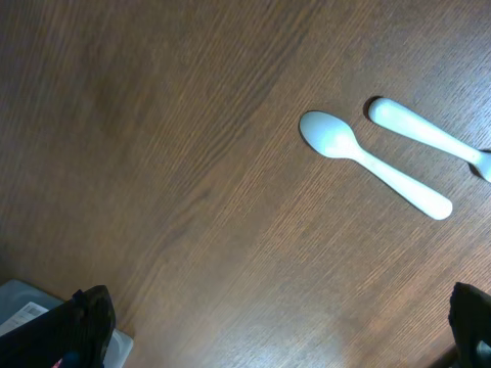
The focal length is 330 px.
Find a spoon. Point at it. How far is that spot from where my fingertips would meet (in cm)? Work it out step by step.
Where the fingertips would meet: pixel (272, 304), depth: about 9.5 cm
Spoon: pixel (327, 132), depth: about 28.2 cm
Forward = object depth - fingertip depth = 28.2 - 9.5 = 18.7 cm
Right of the fingertips: about 4.7 cm
Down from the fingertips: about -7.8 cm
Straight-line distance = sqrt(forward^2 + right^2 + down^2) = sqrt(18.7^2 + 4.7^2 + (-7.8)^2) = 20.8 cm
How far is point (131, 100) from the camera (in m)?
0.301
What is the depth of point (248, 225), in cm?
33.2
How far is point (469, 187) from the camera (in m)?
0.296
